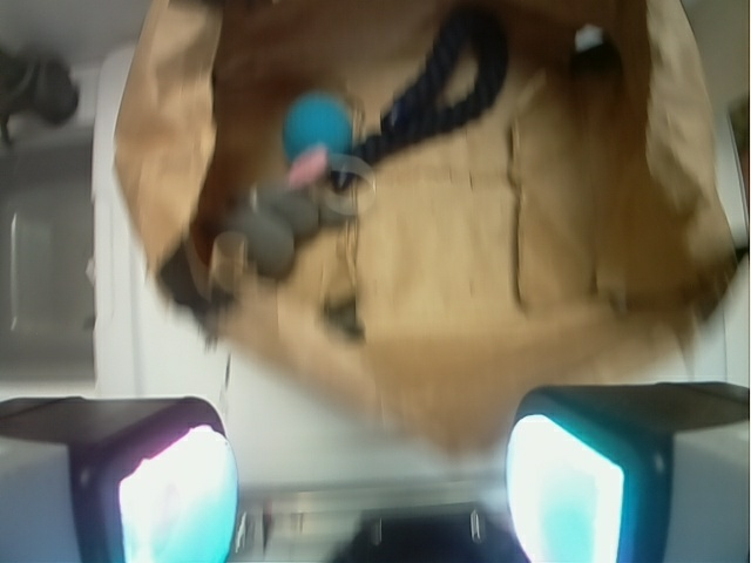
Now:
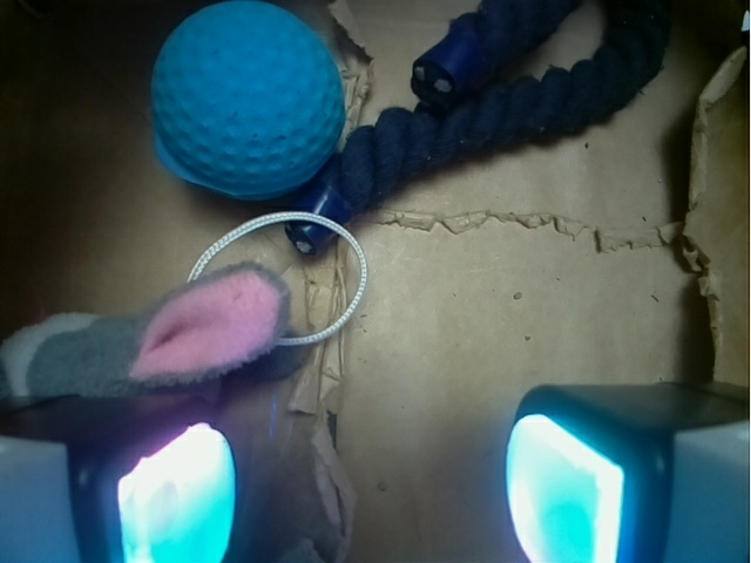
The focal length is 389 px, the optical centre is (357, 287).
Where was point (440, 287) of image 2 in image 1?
[398, 205]
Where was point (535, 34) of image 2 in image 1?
[428, 96]
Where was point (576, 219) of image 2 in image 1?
[460, 171]
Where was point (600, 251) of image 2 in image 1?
[472, 185]
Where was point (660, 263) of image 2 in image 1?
[502, 188]
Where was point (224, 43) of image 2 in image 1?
[311, 121]
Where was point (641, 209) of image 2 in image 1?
[493, 164]
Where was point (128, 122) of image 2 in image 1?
[263, 143]
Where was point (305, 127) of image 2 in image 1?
[339, 146]
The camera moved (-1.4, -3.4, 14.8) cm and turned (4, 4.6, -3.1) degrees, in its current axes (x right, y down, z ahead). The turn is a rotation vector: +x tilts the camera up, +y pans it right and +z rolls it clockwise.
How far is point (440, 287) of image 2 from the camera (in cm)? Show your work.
Match in image 1: (398, 205)
Lens distortion: small
Corrected for the turn = (398, 205) rotated by (-4, -4.6, 3.1) degrees = (370, 235)
Shift in x = 370 - 440 = -70 px
Pixels from centre = 370 - 357 = 13 px
Depth = (focal length · move right - pixels from centre · move ahead) / shift = (389 · (-1.4) - 13 · 14.8) / (-70) = (-544.6 - 192.4) / (-70) = -737 / (-70) = 10.5 cm
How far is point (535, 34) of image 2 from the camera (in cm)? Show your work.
Match in image 1: (428, 96)
Lens distortion: too large to triangulate
Estimated depth ≈ 8.9 cm
